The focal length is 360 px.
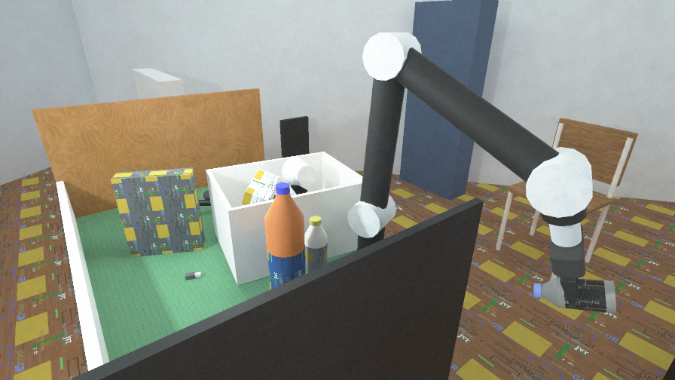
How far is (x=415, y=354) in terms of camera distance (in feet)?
2.829

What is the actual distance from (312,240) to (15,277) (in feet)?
7.275

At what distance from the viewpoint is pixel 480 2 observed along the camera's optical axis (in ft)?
8.205

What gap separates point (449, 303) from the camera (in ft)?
2.898

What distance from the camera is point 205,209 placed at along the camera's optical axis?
133.7 cm

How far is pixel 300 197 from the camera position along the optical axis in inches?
36.96

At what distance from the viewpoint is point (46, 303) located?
6.313 feet

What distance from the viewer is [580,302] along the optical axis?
0.702 meters

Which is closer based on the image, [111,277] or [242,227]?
[242,227]

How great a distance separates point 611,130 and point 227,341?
2388 millimetres

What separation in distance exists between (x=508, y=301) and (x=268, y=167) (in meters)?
1.573

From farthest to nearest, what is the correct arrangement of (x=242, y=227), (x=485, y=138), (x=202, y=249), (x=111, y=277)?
(x=202, y=249)
(x=111, y=277)
(x=242, y=227)
(x=485, y=138)

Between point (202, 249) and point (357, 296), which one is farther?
point (202, 249)

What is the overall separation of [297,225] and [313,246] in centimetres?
15.8

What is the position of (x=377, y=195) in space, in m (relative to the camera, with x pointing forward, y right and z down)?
(0.867, 0.097, 0.014)

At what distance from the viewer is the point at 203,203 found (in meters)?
1.266

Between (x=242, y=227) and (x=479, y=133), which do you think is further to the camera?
(x=242, y=227)

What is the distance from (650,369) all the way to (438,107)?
1771 mm

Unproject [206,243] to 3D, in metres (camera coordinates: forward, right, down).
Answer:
(1.130, -0.409, 0.169)

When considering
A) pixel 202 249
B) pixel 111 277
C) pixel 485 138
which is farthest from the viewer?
pixel 202 249

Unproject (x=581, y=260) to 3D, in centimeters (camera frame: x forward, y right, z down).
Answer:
(62.5, 42.3, 12.2)

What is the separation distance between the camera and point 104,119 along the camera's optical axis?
4.068ft

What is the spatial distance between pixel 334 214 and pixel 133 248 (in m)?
0.593
